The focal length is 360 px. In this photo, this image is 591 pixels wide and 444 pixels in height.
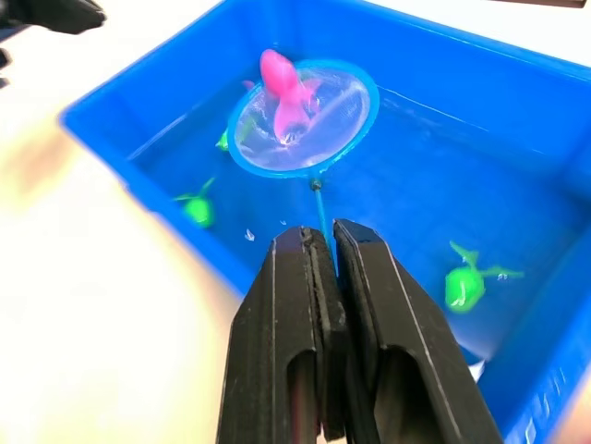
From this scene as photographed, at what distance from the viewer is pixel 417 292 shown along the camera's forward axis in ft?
0.207

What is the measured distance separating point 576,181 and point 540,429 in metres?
0.165

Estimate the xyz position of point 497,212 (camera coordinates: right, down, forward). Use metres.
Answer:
(0.127, -0.005, 0.226)

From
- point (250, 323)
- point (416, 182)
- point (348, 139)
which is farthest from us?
point (416, 182)

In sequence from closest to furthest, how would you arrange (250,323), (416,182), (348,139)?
(250,323) < (348,139) < (416,182)

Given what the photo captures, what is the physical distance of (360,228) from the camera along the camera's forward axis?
0.261 ft

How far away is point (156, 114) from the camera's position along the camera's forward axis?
12.19 inches

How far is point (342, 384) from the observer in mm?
63

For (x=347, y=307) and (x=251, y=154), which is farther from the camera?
(x=251, y=154)

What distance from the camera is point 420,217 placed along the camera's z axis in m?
0.234

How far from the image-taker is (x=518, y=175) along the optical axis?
23.5 cm

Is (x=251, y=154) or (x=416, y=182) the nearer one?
(x=251, y=154)

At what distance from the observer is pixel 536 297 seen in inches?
7.59

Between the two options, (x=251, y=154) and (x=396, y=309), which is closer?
(x=396, y=309)

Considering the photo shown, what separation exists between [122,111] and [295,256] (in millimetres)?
276

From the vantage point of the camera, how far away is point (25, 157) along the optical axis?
0.390 metres

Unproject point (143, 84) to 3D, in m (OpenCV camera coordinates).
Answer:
(-0.123, -0.109, 0.290)

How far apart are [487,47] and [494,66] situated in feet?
0.040

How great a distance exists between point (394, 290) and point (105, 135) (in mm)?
295

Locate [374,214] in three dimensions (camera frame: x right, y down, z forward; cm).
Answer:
(5.2, -0.4, 24.1)

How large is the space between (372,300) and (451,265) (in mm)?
171

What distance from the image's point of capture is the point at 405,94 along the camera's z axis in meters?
0.284

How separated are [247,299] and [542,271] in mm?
201
